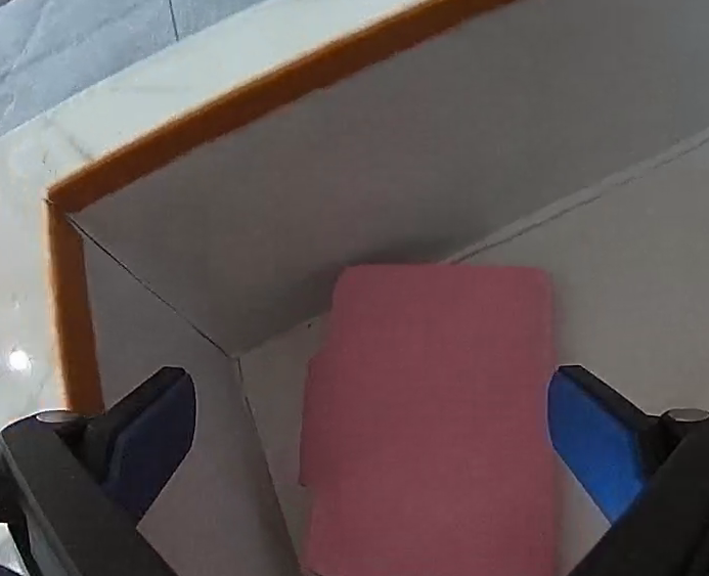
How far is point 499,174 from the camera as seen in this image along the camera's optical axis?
24.0cm

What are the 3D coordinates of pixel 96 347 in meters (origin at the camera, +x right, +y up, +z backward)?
(-0.064, -0.016, -0.182)

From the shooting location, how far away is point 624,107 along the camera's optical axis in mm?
233

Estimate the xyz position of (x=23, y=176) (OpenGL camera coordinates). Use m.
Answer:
(-0.168, 0.053, -0.358)

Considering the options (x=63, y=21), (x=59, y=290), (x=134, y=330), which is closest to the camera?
(x=59, y=290)

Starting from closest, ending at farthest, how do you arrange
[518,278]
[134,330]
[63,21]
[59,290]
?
[59,290] → [134,330] → [518,278] → [63,21]

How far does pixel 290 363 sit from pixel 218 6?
0.87 m

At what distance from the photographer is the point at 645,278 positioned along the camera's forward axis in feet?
0.79

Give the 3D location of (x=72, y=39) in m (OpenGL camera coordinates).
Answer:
(-0.446, 0.379, -1.091)

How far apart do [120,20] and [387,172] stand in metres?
0.99

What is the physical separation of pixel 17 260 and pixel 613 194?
0.857 feet

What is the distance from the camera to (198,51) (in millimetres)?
360

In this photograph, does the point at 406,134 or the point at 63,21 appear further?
the point at 63,21

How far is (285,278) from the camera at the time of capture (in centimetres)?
24.9

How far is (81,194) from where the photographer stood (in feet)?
0.63

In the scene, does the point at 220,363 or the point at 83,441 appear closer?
the point at 83,441

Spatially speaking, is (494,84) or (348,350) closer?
(494,84)

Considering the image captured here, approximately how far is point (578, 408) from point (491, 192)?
0.14 metres

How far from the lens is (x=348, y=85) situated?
19.4 centimetres

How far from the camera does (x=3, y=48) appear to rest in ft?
3.76

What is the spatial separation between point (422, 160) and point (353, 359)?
0.06m

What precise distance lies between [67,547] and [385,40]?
15.1cm

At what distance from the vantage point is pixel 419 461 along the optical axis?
21.5cm
